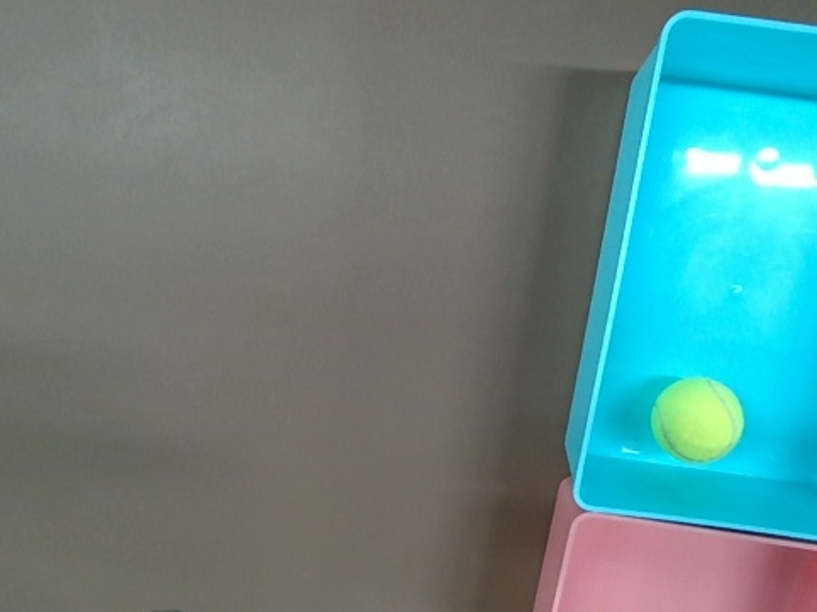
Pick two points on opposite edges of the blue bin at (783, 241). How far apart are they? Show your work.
Physical size ≈ 32.5 cm
Edge pixels: (747, 530), (816, 28)
Apparent size = √((816 - 747)² + (530 - 28)²) = 507 px
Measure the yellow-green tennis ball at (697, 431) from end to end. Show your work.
Physical size ≈ 6.3 cm
Edge pixels: (697, 378), (697, 461)
Apparent size = 461 - 378 = 83 px
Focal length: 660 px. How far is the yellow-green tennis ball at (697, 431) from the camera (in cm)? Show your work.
Depth = focal length × physical size / apparent size = 660 × 6.3 / 83 = 50.1 cm
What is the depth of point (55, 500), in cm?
58.3
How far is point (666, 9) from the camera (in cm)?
47.5
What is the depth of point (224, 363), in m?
0.549
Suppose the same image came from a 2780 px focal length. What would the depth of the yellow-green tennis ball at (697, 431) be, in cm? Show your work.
Depth = focal length × physical size / apparent size = 2780 × 6.3 / 83 = 211.0 cm
